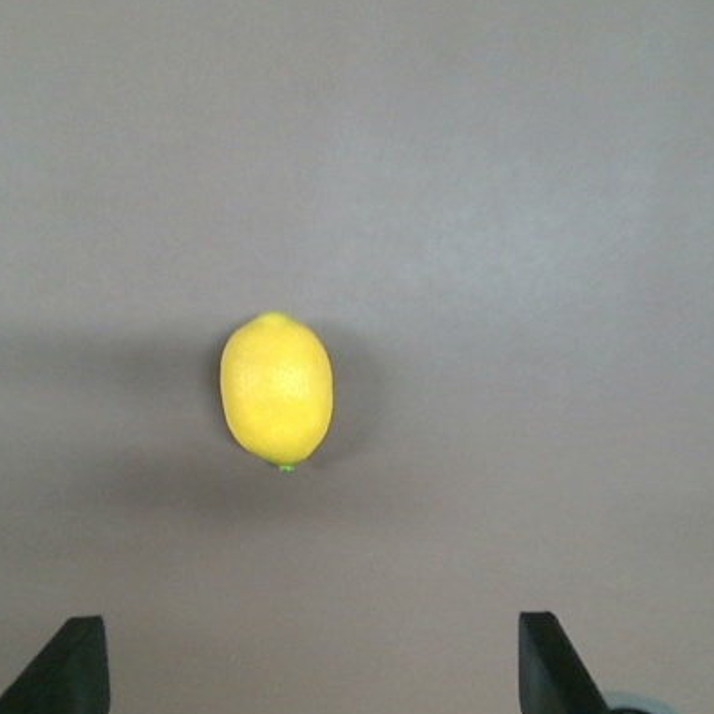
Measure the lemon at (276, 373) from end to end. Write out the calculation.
True size ~ 8.2 cm
Endpoints: (276, 311), (276, 465)
Size in pixels = 465 - 311 = 154 px
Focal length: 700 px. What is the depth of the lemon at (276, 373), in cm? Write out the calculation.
Depth = focal length * true size / size in pixels = 700 * 8.2 / 154 = 37.3 cm
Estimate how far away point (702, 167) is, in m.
0.40
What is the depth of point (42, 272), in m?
0.40
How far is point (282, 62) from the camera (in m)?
0.39
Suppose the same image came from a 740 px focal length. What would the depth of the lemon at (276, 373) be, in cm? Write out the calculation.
Depth = focal length * true size / size in pixels = 740 * 8.2 / 154 = 39.4 cm
